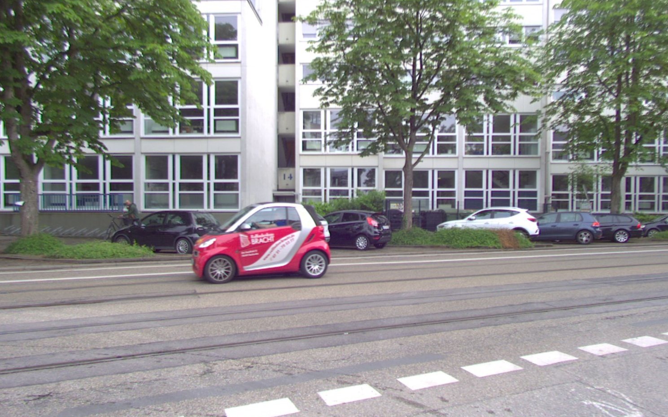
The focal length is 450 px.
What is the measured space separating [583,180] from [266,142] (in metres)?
21.5

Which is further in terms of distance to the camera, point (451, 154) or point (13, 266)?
point (451, 154)

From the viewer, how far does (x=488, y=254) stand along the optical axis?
1557cm

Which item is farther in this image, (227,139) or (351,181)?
(351,181)

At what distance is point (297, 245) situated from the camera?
8.83 meters

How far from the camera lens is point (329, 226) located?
929 cm

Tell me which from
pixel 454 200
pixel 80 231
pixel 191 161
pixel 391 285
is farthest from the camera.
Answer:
pixel 454 200

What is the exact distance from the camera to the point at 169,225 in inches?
547

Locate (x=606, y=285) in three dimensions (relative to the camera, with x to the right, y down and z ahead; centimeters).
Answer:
(523, 143, 850)

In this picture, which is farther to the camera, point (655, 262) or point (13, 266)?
point (655, 262)

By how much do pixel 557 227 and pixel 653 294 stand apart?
13.4 metres

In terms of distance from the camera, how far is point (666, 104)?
23990 millimetres

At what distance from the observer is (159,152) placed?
2297 centimetres

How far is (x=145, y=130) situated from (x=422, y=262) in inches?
680

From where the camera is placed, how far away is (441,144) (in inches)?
1221

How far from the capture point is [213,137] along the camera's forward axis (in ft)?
75.1

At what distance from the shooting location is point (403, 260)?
13.1 metres

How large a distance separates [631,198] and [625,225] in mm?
16967

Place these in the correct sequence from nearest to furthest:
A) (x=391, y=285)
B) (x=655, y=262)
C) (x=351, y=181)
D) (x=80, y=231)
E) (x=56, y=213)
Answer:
(x=391, y=285), (x=655, y=262), (x=80, y=231), (x=56, y=213), (x=351, y=181)

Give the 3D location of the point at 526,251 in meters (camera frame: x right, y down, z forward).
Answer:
(7.20, 1.57, 16.70)

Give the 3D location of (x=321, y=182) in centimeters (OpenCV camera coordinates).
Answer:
(-77, -168, 2954)

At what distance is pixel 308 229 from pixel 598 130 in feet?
73.2

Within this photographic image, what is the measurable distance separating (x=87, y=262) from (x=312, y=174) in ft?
79.3
